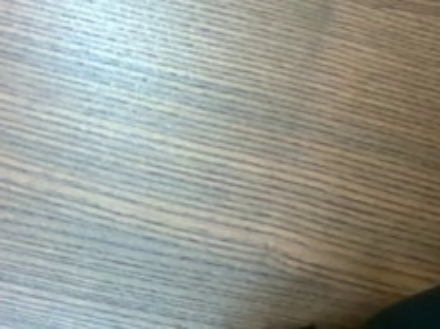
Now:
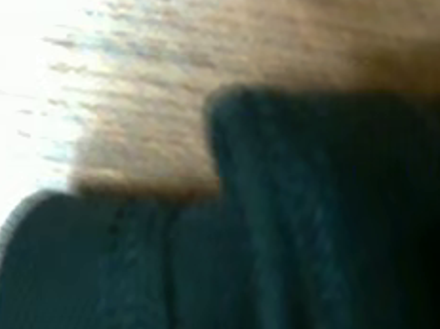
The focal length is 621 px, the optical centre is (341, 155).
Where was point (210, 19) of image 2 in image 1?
[237, 313]
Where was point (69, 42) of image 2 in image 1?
[186, 319]
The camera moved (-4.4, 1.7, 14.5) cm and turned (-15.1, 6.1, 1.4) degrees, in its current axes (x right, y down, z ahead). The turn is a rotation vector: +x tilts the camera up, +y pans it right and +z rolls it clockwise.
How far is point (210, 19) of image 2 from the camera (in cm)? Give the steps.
Same point in image 1: (237, 313)
Lens distortion: small
Corrected for the turn = (237, 313) rotated by (15.1, -6.1, -1.4) degrees = (174, 151)
Parallax in y = 151 - 19 = 132 px
Pixels from centre = 151 - 155 = -4 px
Depth = (focal length · move down - pixels from centre · move ahead) / parallax = (621 · 1.7 - (-4) · 14.5) / 132 = (1055.7 - (-58)) / 132 = 1113.7 / 132 = 8.4 cm
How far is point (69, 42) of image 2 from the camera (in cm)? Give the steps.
Same point in image 1: (186, 319)
Lens distortion: small
Corrected for the turn = (186, 319) rotated by (15.1, -6.1, -1.4) degrees = (122, 159)
Parallax in y = 159 - 42 = 117 px
Pixels from centre = 159 - 155 = 4 px
Depth = (focal length · move down - pixels from centre · move ahead) / parallax = (621 · 1.7 - 4 · 14.5) / 117 = (1055.7 - 58) / 117 = 997.7 / 117 = 8.5 cm
